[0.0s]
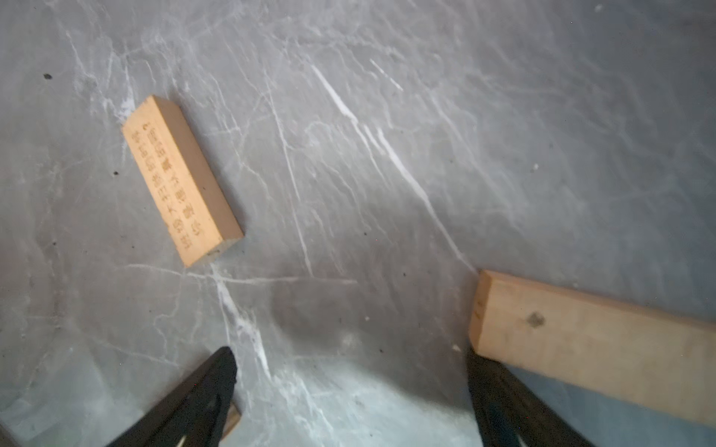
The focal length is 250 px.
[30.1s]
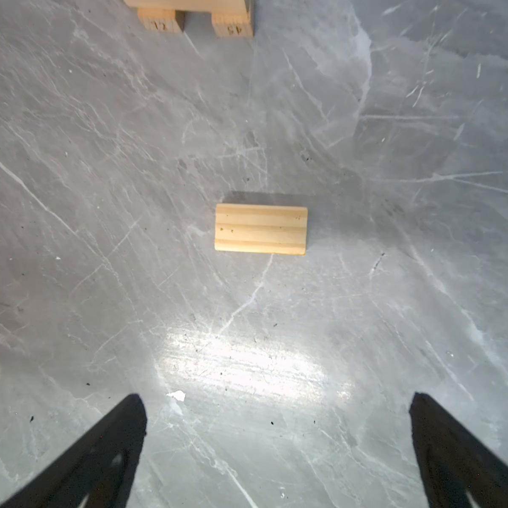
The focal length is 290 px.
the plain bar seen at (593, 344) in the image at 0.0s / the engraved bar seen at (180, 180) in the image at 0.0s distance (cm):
17
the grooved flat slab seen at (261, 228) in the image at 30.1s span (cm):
6
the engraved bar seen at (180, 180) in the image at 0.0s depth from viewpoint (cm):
11
